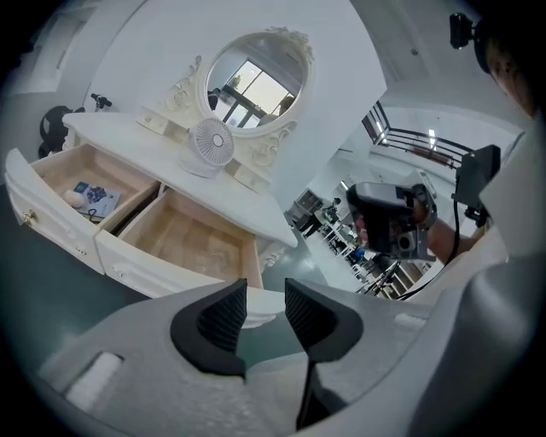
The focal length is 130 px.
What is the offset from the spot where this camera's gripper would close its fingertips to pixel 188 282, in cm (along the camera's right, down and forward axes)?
(-13.4, 4.6, 5.2)

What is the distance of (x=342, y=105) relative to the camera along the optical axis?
58.8cm

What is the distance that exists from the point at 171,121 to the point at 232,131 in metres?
0.28

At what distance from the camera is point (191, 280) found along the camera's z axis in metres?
0.17

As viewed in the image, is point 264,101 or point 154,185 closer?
point 154,185

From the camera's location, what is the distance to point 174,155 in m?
0.35

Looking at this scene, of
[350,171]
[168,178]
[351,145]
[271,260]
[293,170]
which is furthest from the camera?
[350,171]

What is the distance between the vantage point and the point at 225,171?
0.58 m

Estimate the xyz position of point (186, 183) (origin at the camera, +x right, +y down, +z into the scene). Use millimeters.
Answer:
(-227, -89, 302)

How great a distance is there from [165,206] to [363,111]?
1232mm

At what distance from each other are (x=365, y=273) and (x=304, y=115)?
6.03 m

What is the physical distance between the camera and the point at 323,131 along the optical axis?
0.67 metres

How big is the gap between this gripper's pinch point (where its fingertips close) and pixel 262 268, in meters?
0.46

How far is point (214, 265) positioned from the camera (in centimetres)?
33.2

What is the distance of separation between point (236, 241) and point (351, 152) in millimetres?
3810

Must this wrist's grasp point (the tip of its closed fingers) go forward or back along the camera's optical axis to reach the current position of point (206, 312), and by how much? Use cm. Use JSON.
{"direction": "back", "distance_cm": 5.8}

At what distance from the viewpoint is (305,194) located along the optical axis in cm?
390.4

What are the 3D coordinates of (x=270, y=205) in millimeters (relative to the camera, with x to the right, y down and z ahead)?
(-3, -59, 633)

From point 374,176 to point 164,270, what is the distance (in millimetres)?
4217

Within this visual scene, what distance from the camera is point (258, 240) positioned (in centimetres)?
47.0

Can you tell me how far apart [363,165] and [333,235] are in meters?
3.14

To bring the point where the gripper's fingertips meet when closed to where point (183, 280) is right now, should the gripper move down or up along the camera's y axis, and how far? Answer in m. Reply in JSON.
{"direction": "down", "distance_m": 0.042}

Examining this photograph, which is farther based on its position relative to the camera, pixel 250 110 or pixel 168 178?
pixel 250 110

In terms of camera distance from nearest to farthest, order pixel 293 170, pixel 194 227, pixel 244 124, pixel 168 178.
pixel 168 178 < pixel 194 227 < pixel 244 124 < pixel 293 170

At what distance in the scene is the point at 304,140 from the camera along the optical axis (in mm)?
679

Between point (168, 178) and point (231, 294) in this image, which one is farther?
point (168, 178)

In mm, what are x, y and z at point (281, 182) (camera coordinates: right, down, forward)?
(67, -223, 802)
